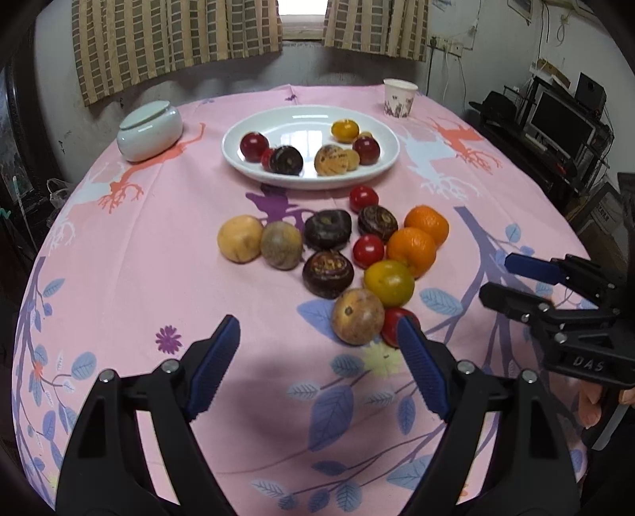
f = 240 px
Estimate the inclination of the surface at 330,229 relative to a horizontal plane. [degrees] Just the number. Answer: 5
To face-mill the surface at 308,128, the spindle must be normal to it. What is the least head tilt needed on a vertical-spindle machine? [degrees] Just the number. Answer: 6
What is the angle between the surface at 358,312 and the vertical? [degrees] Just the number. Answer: 78
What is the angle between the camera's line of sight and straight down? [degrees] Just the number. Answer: 35
